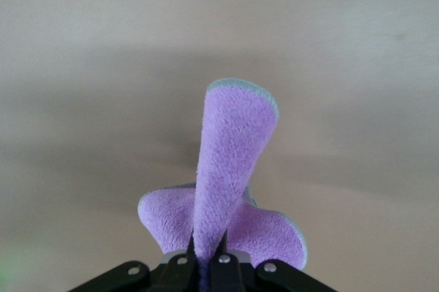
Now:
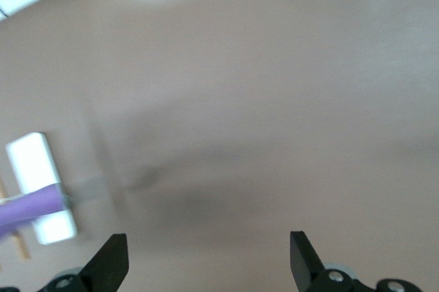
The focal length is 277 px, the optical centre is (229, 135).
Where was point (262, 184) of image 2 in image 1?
[94, 128]
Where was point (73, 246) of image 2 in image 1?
out of view
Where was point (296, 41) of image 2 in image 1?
out of view
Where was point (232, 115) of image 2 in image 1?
[75, 50]
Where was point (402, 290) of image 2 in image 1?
on the gripper
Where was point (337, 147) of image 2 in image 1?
[167, 116]
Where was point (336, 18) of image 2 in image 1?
out of view
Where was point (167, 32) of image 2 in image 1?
out of view
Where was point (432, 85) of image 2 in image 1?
[261, 86]
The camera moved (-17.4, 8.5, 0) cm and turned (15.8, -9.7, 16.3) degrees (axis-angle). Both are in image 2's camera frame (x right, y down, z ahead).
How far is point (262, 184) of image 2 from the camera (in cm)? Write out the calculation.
Same point in image 1: (94, 128)
Lens distortion: small
With the camera's turn undone = (94, 128) rotated by (-15.8, 9.7, -16.3) degrees = (157, 235)
Parallax in x = 157 − 262 = -105 px
Pixels from centre = 157 − 229 = -72 px
Depth = (focal length × move right − pixels from centre × move ahead) ÷ parallax = (277 × (-17.4) − (-72) × 0) ÷ (-105) = (-4819.8 − 0) ÷ (-105) = -4819.8 ÷ (-105) = 45.9 cm
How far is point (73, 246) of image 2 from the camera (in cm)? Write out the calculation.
Same point in image 1: out of view, so can't triangulate
Estimated depth ≈ 60.9 cm
